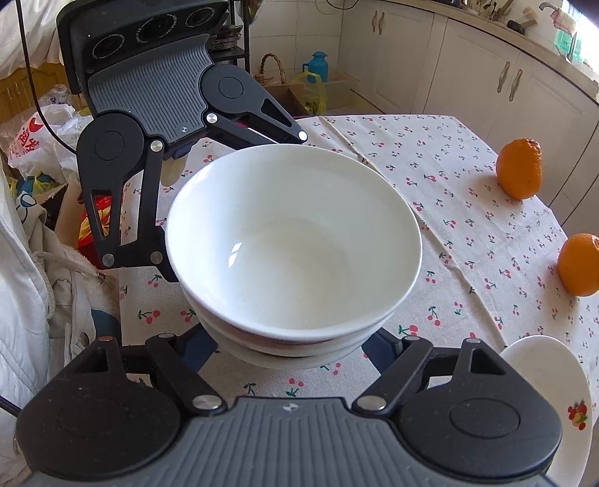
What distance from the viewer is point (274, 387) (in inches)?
6.83

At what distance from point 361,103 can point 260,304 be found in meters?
1.789

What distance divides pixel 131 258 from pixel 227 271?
0.057m

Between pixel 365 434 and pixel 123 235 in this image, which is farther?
pixel 123 235

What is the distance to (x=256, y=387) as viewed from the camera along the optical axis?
17.3cm

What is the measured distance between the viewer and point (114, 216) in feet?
0.411

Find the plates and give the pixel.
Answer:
(550,393)

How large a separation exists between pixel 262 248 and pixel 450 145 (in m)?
0.398

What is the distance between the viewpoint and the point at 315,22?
50.92 inches

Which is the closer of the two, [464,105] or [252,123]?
[252,123]

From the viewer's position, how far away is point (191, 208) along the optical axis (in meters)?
0.115

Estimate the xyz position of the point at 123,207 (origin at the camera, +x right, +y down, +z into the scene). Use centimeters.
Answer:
(-18.8, -5.6, 27.2)

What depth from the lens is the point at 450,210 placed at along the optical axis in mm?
285

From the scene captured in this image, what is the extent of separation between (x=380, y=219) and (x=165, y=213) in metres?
0.217

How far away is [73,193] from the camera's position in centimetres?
56.3

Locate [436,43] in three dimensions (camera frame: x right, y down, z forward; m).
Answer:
(0.652, -0.949, 0.834)

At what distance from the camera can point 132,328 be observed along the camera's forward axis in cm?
19.0

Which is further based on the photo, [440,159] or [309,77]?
[309,77]
